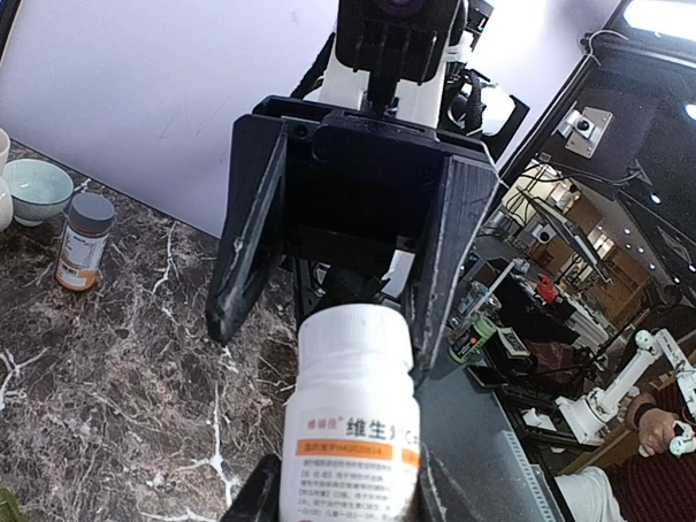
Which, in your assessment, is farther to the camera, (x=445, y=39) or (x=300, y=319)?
(x=300, y=319)

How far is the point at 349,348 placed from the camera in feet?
0.289

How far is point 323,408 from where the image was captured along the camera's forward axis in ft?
0.259

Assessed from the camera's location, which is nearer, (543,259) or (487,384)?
(487,384)

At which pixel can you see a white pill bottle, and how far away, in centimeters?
[351,419], 7.6 centimeters

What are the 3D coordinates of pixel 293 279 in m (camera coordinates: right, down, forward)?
(-0.099, 0.035, 0.718)

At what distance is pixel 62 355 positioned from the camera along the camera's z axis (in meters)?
0.318

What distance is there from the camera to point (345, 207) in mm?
167

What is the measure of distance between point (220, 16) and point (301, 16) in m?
0.135

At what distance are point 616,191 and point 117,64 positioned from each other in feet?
3.004

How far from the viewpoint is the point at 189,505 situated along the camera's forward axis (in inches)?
11.29

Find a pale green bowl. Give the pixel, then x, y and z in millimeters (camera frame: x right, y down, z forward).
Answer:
(38, 189), at (-424, -98, 420)

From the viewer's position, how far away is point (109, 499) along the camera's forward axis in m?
0.245

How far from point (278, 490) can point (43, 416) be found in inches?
12.77

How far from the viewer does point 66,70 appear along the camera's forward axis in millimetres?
520

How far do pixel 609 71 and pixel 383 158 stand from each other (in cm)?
80.5

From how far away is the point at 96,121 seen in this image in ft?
1.905

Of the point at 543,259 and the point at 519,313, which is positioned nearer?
the point at 519,313

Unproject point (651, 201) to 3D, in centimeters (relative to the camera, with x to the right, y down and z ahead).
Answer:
(393.4, -75.7, 402.8)
